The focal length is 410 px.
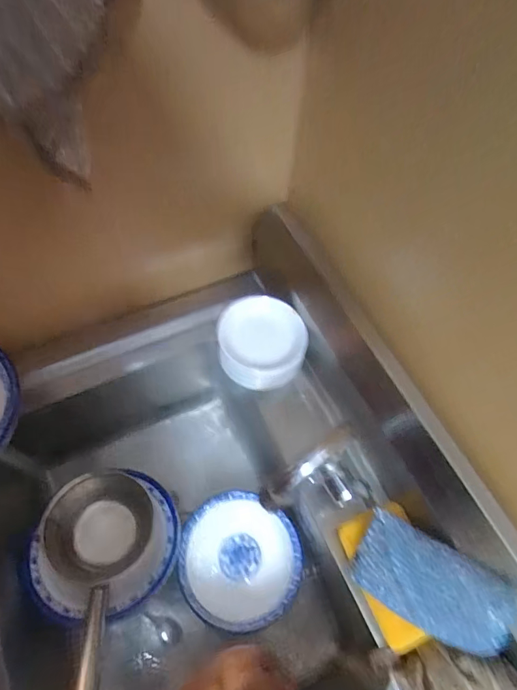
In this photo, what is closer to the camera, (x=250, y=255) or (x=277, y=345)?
(x=277, y=345)

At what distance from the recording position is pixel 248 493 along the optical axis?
1.839 feet

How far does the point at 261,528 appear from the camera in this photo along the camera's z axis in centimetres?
58.5

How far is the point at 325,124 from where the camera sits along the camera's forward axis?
1.654 ft

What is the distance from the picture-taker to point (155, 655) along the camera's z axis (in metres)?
0.508

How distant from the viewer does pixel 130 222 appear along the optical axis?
1.555 ft

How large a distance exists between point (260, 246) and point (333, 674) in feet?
1.741

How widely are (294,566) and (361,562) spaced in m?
0.174

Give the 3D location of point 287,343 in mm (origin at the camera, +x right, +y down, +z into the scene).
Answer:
(32, -2, 456)

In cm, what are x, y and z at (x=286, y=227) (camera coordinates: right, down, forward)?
(3.5, -14.9, 51.7)

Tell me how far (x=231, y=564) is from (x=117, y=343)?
1.107 ft

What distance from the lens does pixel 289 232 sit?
0.526m

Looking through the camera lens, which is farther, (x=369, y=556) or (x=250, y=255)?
(x=250, y=255)

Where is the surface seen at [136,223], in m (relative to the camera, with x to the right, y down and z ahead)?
(-0.143, -0.142, 0.476)

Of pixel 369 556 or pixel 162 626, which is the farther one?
pixel 162 626

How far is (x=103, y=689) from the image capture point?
476mm

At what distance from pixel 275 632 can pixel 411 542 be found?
269 millimetres

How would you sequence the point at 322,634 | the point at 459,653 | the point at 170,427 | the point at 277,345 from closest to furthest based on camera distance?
the point at 459,653 < the point at 277,345 < the point at 322,634 < the point at 170,427

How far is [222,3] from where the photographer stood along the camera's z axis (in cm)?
28.0

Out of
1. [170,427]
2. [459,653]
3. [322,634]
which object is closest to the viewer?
[459,653]

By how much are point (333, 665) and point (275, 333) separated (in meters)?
0.408

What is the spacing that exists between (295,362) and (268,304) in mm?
74

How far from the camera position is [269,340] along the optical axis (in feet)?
1.490
